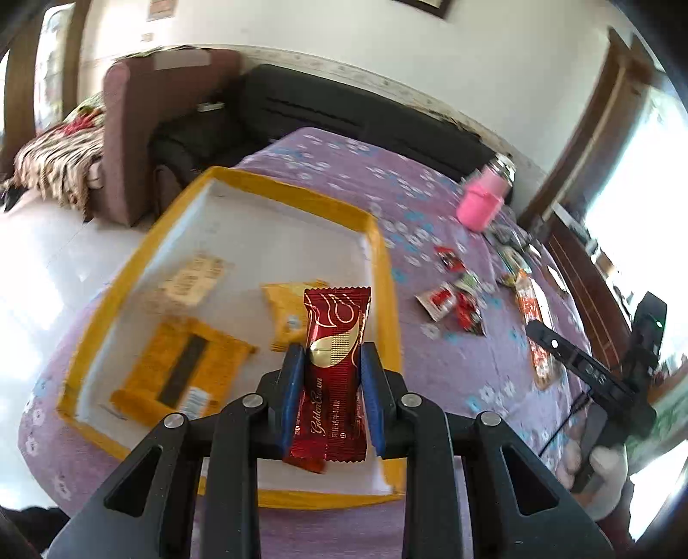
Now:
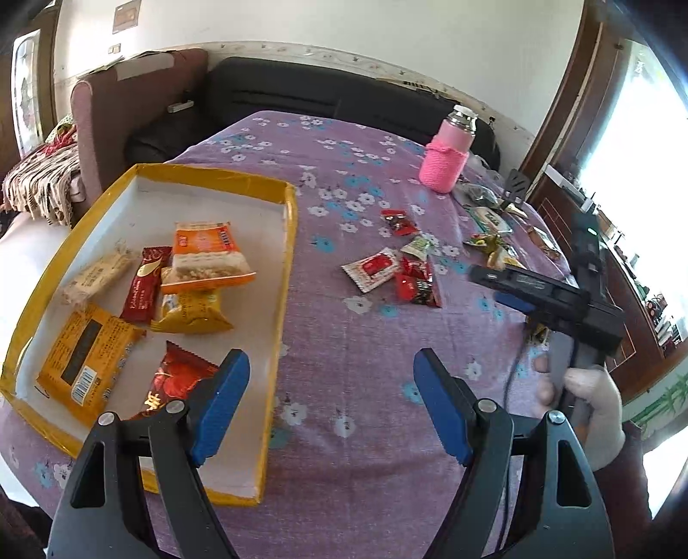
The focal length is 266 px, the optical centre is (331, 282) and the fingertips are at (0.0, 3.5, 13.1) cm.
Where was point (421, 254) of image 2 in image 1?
[471, 290]
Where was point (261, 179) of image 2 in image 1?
[345, 205]
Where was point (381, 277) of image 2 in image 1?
[446, 309]
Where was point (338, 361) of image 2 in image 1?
[422, 379]
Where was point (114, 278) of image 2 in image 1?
[212, 289]
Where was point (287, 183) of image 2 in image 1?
[368, 213]
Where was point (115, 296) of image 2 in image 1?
[209, 308]
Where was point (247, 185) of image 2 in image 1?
[332, 209]
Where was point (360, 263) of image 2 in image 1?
[429, 295]
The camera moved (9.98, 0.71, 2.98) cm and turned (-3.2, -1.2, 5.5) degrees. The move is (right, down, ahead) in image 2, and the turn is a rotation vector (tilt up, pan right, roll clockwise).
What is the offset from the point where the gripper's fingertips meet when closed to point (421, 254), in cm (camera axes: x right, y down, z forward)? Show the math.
Same point in image 1: (471, 290)
Lens distortion: too large to triangulate
Depth ≈ 31.4 cm
Right of the camera ≈ 11.2 cm
Down from the camera ≈ -3.4 cm
From the fingertips = (right, down, depth) - fingertips = (11.2, -3.4, 31.4) - (0.0, 3.5, 13.1) = (11.2, -6.9, 18.3) cm
Would the fingertips close on that exact spot? no
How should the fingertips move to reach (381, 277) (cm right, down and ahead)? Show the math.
Same point in image 1: (446, 309)
Lens distortion: too large to triangulate
Depth ≈ 28.4 cm
Right of the camera ≈ 5.5 cm
Down from the camera ≈ -0.5 cm
From the fingertips = (right, down, depth) - fingertips = (5.5, -0.5, 28.4) - (0.0, 3.5, 13.1) = (5.5, -4.0, 15.3) cm
Would the fingertips close on that exact spot? no
